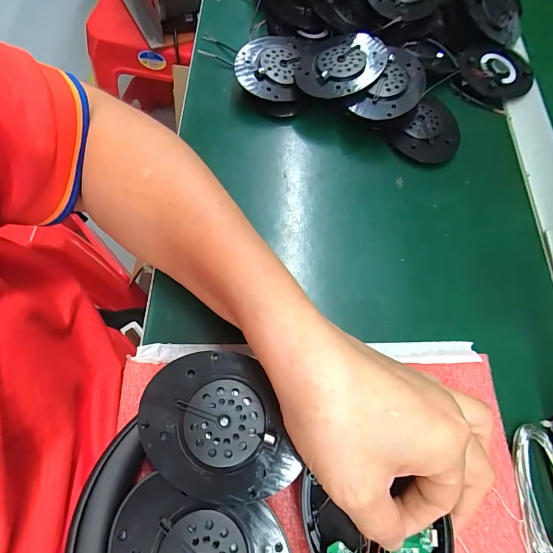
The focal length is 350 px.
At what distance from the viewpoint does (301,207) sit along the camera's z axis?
27.9 centimetres

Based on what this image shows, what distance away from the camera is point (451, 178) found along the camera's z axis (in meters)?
0.298

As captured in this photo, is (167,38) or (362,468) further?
(167,38)

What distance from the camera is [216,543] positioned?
162 millimetres

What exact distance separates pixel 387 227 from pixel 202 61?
0.230 m

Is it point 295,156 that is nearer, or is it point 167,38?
point 295,156

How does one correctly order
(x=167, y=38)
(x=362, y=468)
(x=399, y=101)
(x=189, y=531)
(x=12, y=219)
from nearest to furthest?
(x=362, y=468) → (x=189, y=531) → (x=12, y=219) → (x=399, y=101) → (x=167, y=38)

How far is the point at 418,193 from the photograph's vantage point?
29.1 centimetres

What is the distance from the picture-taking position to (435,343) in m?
0.243

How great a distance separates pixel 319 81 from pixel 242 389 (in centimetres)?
25.5

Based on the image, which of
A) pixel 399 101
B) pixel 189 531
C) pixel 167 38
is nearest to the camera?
pixel 189 531

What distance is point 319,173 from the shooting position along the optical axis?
293mm

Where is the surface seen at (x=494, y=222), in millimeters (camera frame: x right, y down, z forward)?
(176, -44, 285)

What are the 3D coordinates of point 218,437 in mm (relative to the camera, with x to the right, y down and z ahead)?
(-29, 81, 175)

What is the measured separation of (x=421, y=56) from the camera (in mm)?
334

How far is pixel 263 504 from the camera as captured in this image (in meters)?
0.175

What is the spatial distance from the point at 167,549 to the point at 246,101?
31.3 centimetres

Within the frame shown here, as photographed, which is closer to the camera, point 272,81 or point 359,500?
point 359,500

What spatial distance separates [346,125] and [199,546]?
0.309m

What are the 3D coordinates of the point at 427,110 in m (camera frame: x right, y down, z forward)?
(0.134, -0.148, 0.314)

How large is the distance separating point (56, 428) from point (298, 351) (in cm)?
18.9

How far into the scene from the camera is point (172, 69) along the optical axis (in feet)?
2.413

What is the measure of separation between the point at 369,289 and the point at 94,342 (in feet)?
0.740
